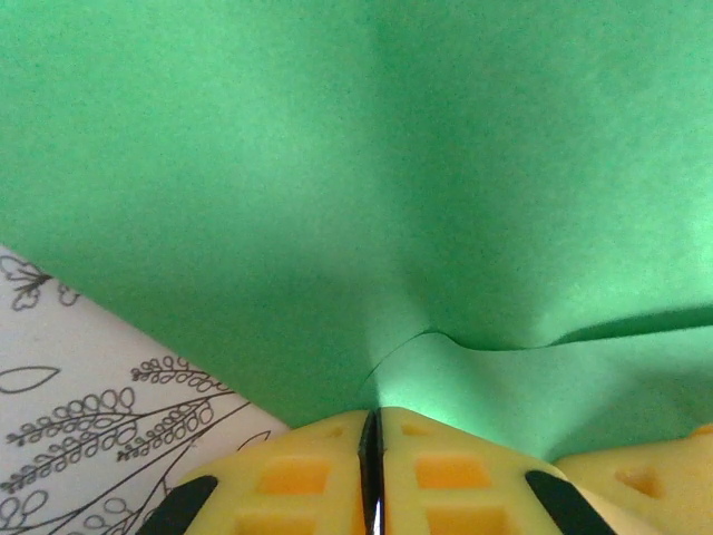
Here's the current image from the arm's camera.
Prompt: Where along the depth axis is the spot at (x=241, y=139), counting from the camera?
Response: About 6.5 cm.

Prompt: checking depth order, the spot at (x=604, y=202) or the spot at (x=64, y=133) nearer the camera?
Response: The spot at (x=64, y=133).

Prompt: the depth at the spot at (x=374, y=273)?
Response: About 8.2 cm.

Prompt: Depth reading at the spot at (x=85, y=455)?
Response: About 6.2 cm.

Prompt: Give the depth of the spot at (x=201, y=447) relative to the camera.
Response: About 7.2 cm.

